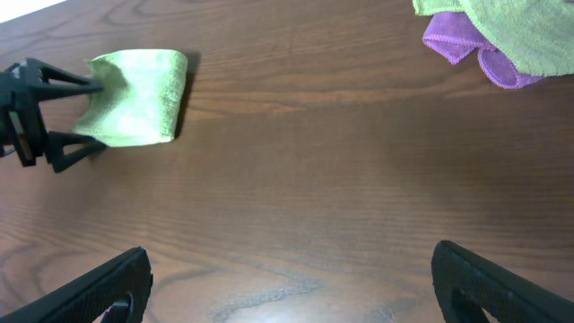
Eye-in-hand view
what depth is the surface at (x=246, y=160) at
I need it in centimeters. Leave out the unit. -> 33.4
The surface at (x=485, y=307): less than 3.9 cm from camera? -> nope
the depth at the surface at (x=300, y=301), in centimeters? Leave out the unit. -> 26.1
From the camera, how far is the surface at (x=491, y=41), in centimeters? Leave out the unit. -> 23.7
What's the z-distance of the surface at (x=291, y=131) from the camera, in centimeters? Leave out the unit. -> 32.4
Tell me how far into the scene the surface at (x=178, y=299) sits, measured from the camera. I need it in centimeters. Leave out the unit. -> 30.6
